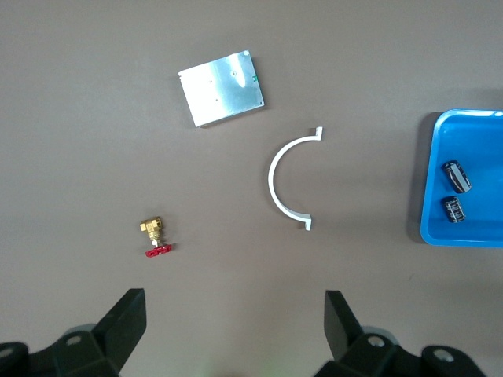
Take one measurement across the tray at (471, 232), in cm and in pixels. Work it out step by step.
True size ≈ 26.4 cm
Opposite edges: (461, 109), (461, 246)
Size in pixels = 246 - 109 = 137 px
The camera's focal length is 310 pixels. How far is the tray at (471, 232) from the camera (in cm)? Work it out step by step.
Distance = focal length · true size / size in pixels = 310 · 26.4 / 137 = 59.7 cm
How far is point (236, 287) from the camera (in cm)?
64.2
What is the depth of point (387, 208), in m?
0.616
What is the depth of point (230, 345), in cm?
66.5
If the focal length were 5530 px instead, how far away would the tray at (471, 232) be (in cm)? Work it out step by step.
Distance = focal length · true size / size in pixels = 5530 · 26.4 / 137 = 1065.6 cm
